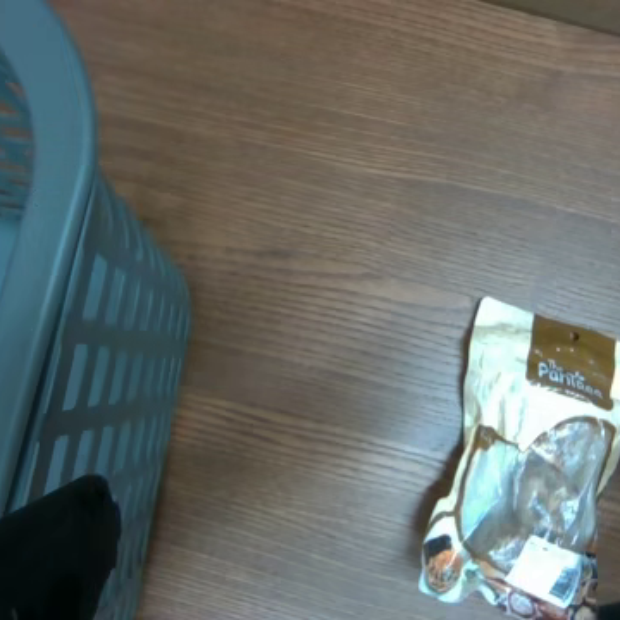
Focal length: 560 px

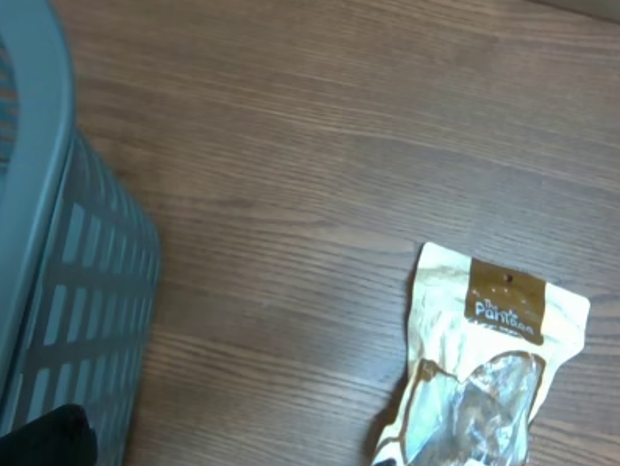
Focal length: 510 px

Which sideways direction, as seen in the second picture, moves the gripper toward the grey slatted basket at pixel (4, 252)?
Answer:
left
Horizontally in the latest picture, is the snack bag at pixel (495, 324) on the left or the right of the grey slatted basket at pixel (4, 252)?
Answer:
right
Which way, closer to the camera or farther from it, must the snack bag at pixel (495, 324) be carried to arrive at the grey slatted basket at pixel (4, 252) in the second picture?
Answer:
closer
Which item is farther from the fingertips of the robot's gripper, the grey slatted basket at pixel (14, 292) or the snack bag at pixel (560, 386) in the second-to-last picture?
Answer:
the snack bag
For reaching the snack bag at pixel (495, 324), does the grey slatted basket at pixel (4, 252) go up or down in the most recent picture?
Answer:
down
